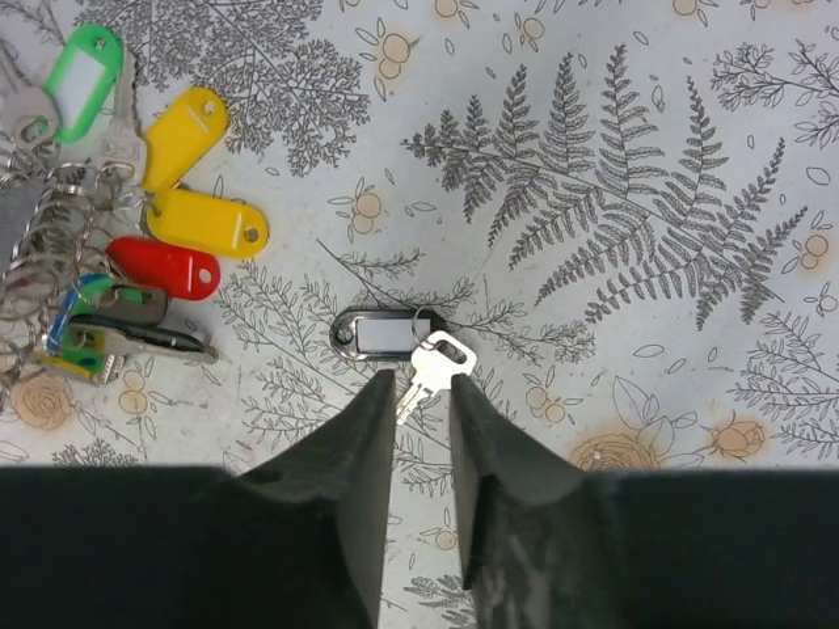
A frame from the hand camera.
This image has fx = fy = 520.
To blur out the green tag at [85, 71] for privacy, which half of the image can stay sharp, left or right?
A: right
B: left
Answer: A: right
Seen from the camera, to align the gripper with the red tag at [188, 274], should I move the gripper right or left?
A: left
B: right
Answer: A: left
In a vertically flipped version of this photo, is the green tag at [85, 71] on the right or left?
A: right
B: left
Answer: B: left
Would turning the camera left swing it toward or away from the red tag at [188, 274]?
A: away from
B: toward
Answer: B: toward
